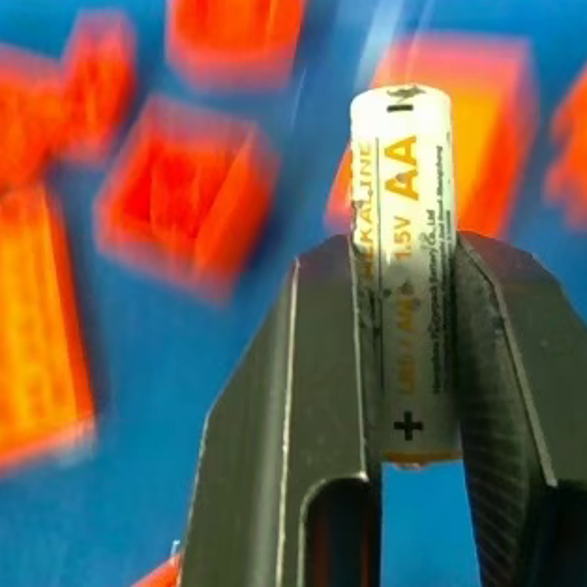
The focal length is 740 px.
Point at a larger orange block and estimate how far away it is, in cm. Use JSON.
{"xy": [27, 409], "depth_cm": 17.4}
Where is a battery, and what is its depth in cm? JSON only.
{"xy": [402, 147], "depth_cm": 9.3}
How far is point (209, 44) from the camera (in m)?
0.20
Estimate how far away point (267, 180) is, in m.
0.18
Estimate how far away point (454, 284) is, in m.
0.09
